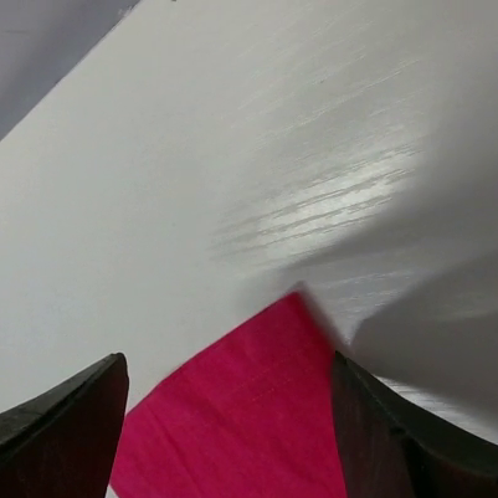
How far are the fingers' ends from the red cloth at (229,484) (centimetres)?
8.2 centimeters
